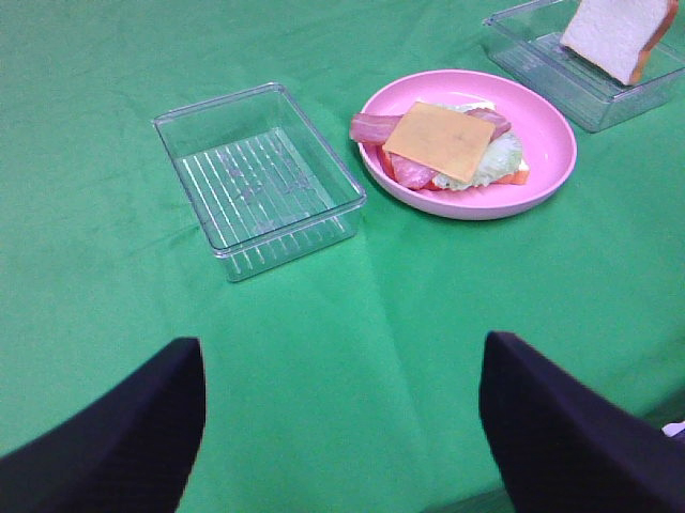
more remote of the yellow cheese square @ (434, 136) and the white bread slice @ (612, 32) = white bread slice
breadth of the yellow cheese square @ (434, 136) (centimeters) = 8.4
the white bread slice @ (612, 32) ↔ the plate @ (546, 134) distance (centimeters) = 17.7
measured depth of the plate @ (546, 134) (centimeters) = 53.8
